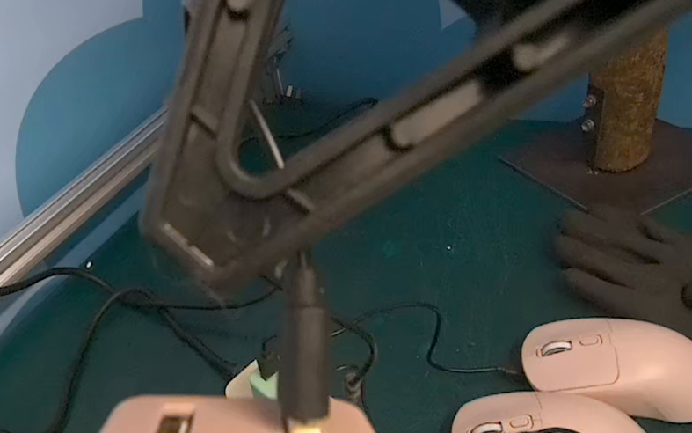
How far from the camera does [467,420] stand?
1.286ft

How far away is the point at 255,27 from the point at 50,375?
489 millimetres

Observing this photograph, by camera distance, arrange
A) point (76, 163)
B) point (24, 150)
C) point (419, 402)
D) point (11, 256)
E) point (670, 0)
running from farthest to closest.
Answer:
point (76, 163) → point (24, 150) → point (11, 256) → point (419, 402) → point (670, 0)

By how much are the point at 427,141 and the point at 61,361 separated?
1.632ft

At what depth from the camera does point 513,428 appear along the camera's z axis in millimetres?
374

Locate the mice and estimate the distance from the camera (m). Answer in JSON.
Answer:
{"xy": [620, 365], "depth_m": 0.400}

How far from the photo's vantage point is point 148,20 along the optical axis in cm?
63.0

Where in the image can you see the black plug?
(305, 352)

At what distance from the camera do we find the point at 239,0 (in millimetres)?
74

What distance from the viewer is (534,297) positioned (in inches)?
19.08

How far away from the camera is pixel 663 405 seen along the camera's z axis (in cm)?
39.6

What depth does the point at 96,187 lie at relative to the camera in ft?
1.805

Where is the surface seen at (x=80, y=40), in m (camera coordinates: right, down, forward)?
(-0.270, -0.166, 0.554)

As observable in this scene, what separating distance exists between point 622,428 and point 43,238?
1.512 feet

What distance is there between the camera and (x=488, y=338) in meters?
0.461

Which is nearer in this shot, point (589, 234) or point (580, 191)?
point (589, 234)

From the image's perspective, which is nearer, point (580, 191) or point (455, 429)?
point (455, 429)

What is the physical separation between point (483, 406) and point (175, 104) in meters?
0.359

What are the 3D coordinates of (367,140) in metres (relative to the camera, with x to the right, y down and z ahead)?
(0.002, -0.009, 0.078)
